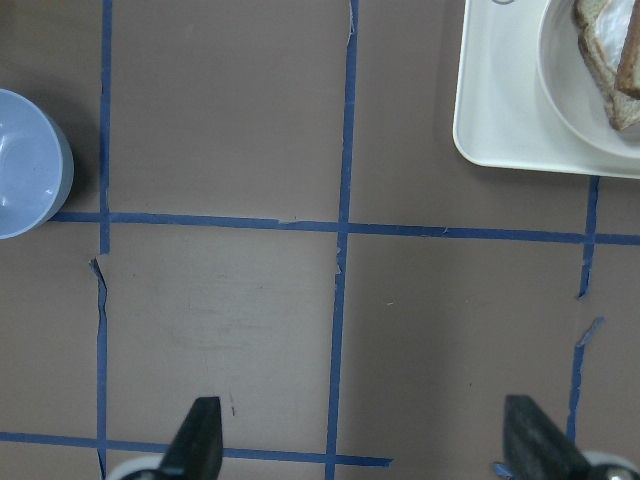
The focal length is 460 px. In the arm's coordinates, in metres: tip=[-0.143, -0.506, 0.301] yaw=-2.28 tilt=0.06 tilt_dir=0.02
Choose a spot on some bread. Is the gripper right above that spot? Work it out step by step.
Bread: pixel (621, 107)
Going straight down, the gripper lands at: (347, 279)
Offset right in the picture ≈ 0.254 m
Offset up in the picture ≈ 0.163 m
Picture right, in the arm's axes = (cos(yaw), sin(yaw)) = (cos(-2.28), sin(-2.28)) = (-0.651, -0.759)
Picture up, in the arm's axes = (-sin(yaw), cos(yaw)) = (0.759, -0.651)
Move = offset right * picture right + offset up * picture up = 0.254 * (-0.651, -0.759) + 0.163 * (0.759, -0.651) = (-0.042, -0.299) m
New position = tip + move = (-0.143, -0.506) + (-0.042, -0.299) = (-0.185, -0.805) m
Distance to move = sqrt((-0.042)^2 + (-0.299)^2) = 0.302 m
Lined up (within 0.02 m)? 0.302 >= 0.02, so no
